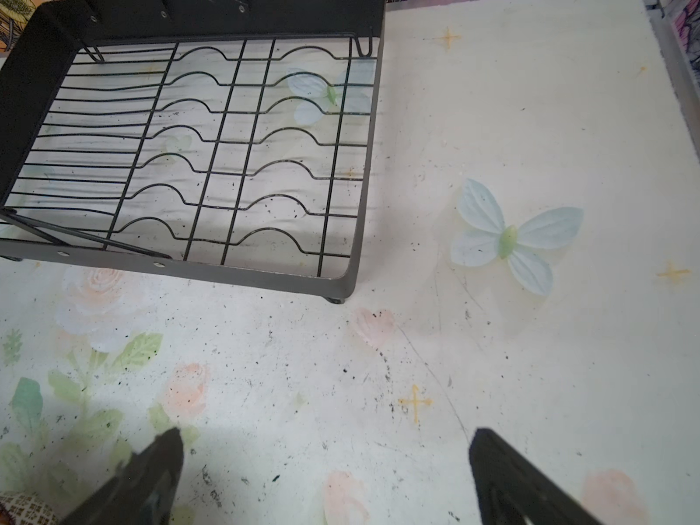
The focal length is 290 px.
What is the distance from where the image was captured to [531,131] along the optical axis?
311mm

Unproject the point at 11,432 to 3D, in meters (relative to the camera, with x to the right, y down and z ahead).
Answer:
(-0.319, 0.149, 0.243)

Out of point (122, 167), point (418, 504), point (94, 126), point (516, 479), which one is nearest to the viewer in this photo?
point (516, 479)

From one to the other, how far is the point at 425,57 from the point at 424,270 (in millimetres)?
237

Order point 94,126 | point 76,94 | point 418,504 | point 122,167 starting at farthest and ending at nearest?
point 76,94 > point 94,126 > point 122,167 > point 418,504

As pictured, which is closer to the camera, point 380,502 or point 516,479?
point 516,479

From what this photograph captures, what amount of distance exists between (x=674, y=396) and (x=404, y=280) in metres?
0.205

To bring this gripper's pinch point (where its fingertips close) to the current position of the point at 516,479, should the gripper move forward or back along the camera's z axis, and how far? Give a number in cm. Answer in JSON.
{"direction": "back", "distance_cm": 2.1}

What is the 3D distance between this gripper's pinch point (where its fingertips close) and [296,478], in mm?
170

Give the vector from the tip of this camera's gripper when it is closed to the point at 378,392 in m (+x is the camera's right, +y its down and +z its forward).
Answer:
(0.031, 0.045, 0.148)

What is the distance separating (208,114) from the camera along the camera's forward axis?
31.5 centimetres

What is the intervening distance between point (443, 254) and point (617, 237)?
143mm

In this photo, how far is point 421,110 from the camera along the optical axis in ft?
1.070

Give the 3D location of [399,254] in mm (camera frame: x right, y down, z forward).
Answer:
(44, -5, 275)

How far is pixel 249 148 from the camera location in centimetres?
29.6

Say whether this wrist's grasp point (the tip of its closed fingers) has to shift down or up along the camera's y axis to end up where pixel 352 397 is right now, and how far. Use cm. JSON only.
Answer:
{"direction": "down", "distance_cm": 4.9}

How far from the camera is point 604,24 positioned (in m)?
0.348

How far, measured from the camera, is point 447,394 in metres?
0.236

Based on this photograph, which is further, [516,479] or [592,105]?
[592,105]

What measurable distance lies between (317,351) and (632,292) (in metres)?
0.260

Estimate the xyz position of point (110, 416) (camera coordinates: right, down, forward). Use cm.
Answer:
(-21.7, 13.1, 24.3)

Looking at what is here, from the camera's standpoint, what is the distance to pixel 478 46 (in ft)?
1.150

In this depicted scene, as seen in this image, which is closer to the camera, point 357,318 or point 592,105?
point 357,318

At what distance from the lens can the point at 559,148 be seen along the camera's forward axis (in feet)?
0.991

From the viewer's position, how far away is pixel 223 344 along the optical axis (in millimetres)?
258

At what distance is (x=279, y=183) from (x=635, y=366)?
0.322 meters

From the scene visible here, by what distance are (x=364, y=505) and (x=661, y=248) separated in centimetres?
30.9
